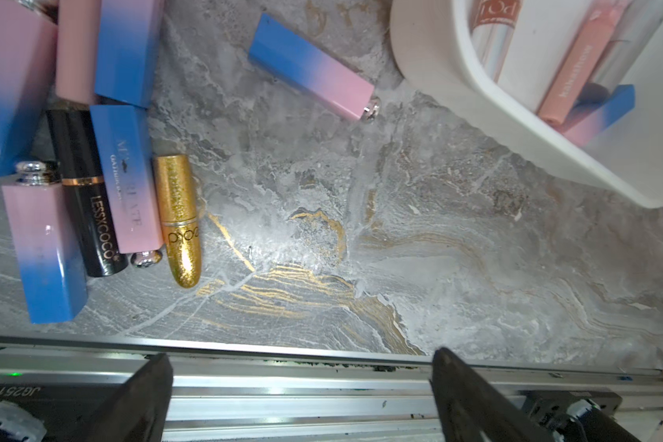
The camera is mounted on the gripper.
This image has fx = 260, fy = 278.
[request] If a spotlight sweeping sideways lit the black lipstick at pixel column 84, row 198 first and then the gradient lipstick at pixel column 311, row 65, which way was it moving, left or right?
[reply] Right.
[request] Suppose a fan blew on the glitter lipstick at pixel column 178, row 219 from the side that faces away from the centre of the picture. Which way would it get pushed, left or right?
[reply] Right.
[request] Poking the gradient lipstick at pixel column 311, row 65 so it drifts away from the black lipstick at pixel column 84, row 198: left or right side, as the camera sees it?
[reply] Left.
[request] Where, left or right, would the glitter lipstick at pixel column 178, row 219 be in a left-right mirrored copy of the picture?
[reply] Right.
